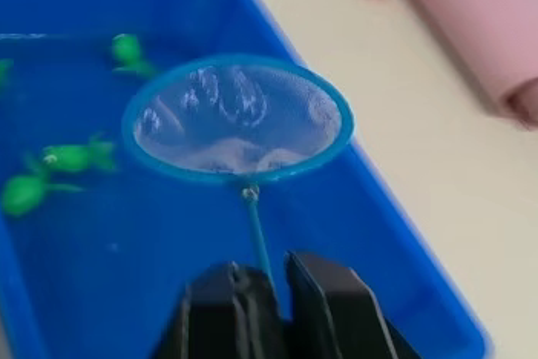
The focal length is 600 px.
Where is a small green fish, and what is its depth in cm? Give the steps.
Location: (127, 49)
Edge pixels: (117, 37), (139, 76)
Apparent size = sqrt((139 - 117)^2 + (76 - 37)^2) = 45 px
True size: about 2.6 cm
Depth = focal length * true size / apparent size = 600 * 2.6 / 45 = 34.7 cm
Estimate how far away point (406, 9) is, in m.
0.578
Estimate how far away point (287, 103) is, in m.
0.208
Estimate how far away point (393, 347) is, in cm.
6.7
